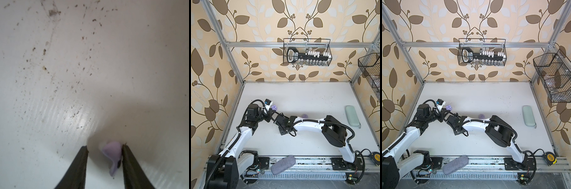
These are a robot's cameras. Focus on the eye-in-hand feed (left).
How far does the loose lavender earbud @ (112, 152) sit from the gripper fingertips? 0.9 cm
